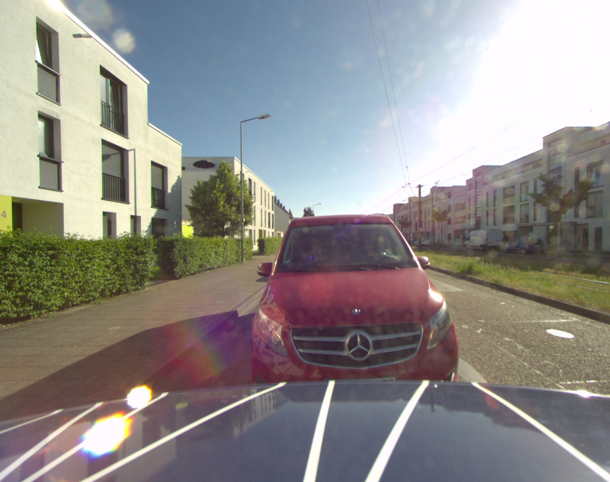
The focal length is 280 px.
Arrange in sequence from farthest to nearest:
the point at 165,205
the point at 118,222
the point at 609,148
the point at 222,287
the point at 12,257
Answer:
the point at 609,148 → the point at 165,205 → the point at 118,222 → the point at 222,287 → the point at 12,257

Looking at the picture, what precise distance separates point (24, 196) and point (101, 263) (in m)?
4.43

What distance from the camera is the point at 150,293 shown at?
27.6ft

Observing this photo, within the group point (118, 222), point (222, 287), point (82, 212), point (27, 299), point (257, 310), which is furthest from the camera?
point (118, 222)

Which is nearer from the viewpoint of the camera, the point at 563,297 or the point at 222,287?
the point at 563,297

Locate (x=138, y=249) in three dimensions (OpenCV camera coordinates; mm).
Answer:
(-4313, 224, 7871)

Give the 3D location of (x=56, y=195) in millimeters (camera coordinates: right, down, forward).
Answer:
(-7934, -1462, 9907)

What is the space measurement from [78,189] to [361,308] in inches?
474

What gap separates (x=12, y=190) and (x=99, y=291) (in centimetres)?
469

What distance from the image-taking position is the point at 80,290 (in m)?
6.38

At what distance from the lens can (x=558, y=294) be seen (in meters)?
5.90

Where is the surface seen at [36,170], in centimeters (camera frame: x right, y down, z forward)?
(-801, -213, 931)

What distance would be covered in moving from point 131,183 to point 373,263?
42.7ft

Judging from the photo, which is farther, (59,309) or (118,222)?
(118,222)

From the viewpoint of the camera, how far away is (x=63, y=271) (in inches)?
232

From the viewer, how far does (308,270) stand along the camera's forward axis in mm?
4186

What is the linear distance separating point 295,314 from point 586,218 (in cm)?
3568

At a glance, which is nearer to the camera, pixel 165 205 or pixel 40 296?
pixel 40 296

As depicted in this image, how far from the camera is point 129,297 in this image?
7.80 metres

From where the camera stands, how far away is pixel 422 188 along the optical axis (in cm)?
2940

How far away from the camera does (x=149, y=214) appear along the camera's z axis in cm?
1457

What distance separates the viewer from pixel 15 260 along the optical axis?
5117 mm

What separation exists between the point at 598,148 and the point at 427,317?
115 ft
